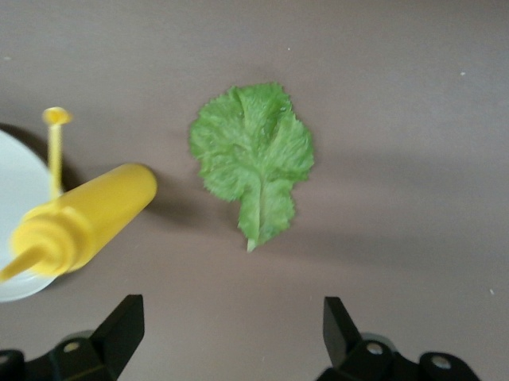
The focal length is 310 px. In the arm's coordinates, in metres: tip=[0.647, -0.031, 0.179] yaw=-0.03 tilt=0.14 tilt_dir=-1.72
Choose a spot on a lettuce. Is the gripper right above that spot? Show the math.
Lettuce: pixel (254, 159)
Going straight down, the gripper lands at: (246, 213)
Error right in the picture ≈ 0.009 m
Error up in the picture ≈ 0.054 m
Picture right, in the arm's axes = (cos(yaw), sin(yaw)) = (cos(-0.03), sin(-0.03)) = (1.000, -0.030)
Picture up, in the arm's axes = (-sin(yaw), cos(yaw)) = (0.030, 1.000)
Move = error right × picture right + error up × picture up = 0.009 × (1.000, -0.030) + 0.054 × (0.030, 1.000) = (0.011, 0.054) m
Goal = tip + move = (0.647, -0.031) + (0.011, 0.054) = (0.658, 0.023) m
Distance to move = √(0.011² + 0.054²) = 0.055 m
Lined up (within 0.02 m)? 0.055 ≥ 0.02, so no
